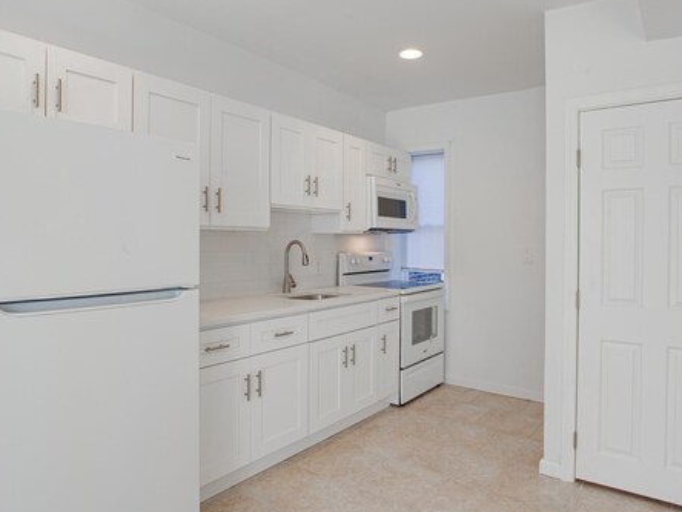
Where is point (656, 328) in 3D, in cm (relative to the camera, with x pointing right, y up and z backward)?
(154, -35, -241)

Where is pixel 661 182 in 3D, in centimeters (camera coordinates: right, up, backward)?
(154, 36, -236)

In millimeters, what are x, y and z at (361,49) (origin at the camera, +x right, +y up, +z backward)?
(139, 1354, -3256)

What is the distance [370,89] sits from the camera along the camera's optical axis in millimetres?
4122

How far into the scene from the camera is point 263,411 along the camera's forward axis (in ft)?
8.93

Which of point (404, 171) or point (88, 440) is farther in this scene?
point (404, 171)

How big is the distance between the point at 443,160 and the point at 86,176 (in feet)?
11.6

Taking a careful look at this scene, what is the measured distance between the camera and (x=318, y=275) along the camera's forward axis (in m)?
4.05

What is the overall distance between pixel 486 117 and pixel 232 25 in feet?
7.57

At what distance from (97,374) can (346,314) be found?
182cm

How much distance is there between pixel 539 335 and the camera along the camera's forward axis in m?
4.01

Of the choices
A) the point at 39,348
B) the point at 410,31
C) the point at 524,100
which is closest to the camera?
the point at 39,348

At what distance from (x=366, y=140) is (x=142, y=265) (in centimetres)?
271

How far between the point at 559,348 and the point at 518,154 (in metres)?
1.97

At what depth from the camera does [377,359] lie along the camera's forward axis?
360 cm

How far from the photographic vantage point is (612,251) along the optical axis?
2.51m

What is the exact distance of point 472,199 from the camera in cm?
436

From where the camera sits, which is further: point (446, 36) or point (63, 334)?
point (446, 36)

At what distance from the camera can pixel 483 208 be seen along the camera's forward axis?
430cm

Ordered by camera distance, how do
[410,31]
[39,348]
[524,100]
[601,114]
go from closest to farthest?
[39,348] → [601,114] → [410,31] → [524,100]

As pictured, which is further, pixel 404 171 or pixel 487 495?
pixel 404 171

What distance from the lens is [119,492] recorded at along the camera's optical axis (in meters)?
1.74

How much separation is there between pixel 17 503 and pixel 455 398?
3.21 metres
